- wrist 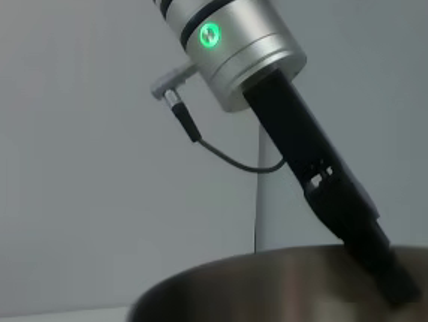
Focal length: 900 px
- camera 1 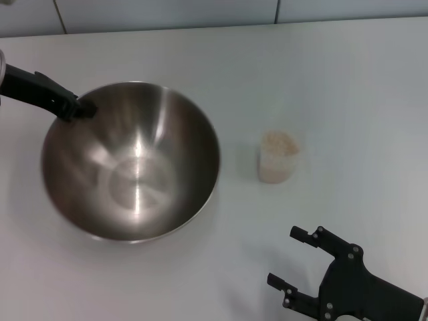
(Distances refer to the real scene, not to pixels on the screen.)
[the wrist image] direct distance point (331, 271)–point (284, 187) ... 46.1 cm
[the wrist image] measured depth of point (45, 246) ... 87.7 cm
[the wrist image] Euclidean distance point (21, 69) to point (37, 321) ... 23.6 cm
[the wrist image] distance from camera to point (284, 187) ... 97.5 cm
